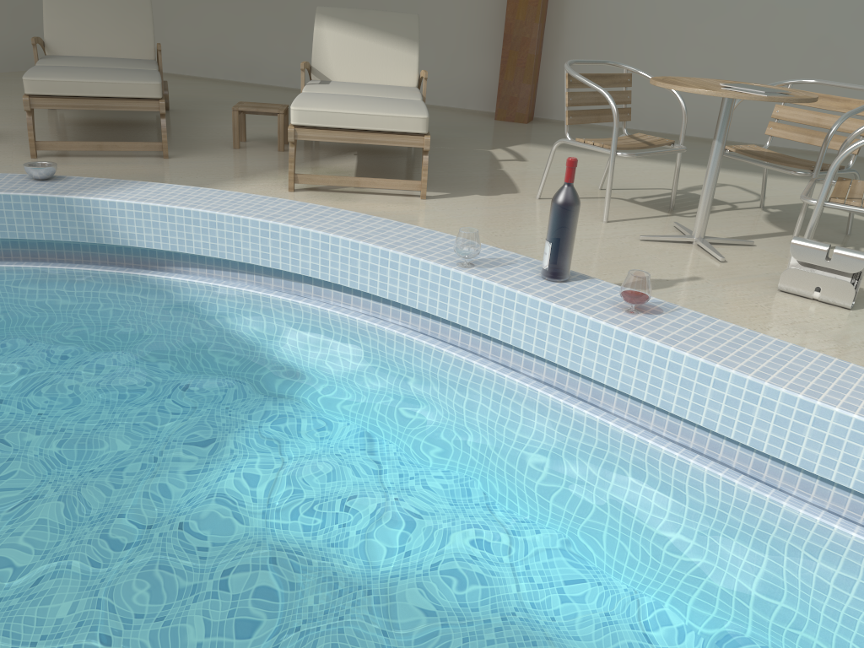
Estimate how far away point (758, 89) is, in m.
3.284
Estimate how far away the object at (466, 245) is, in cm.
275.3
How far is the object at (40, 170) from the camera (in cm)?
343.2
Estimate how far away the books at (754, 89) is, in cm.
319.1
